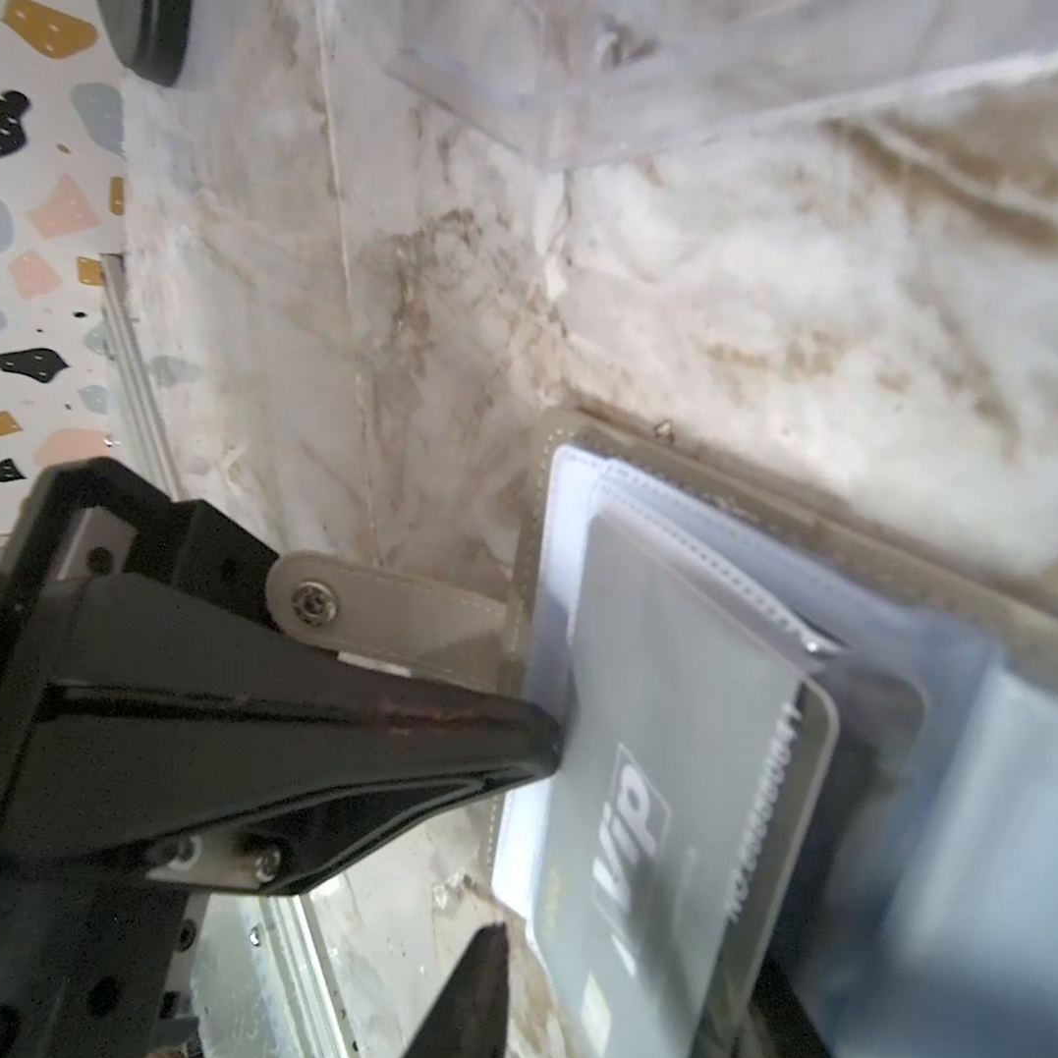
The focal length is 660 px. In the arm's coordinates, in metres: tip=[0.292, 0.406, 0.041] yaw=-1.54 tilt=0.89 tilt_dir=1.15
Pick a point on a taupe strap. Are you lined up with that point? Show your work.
Taupe strap: pixel (344, 603)
Where the gripper would land if lowered vertically: (626, 958)
Offset right in the image ≈ -0.079 m
Offset up in the image ≈ 0.040 m
Image right, in the arm's axes = (cos(yaw), sin(yaw)) = (cos(-1.54), sin(-1.54)) = (0.031, -1.000)
Image up, in the arm's axes = (-sin(yaw), cos(yaw)) = (1.000, 0.031)
Move = offset right * image right + offset up * image up = -0.079 * (0.031, -1.000) + 0.040 * (1.000, 0.031) = (0.038, 0.080) m
Goal = tip + move = (0.292, 0.406) + (0.038, 0.080) = (0.330, 0.486) m
Length of the move = sqrt(0.038^2 + 0.080^2) = 0.089 m
Lined up (within 0.02 m)? 0.089 >= 0.02, so no
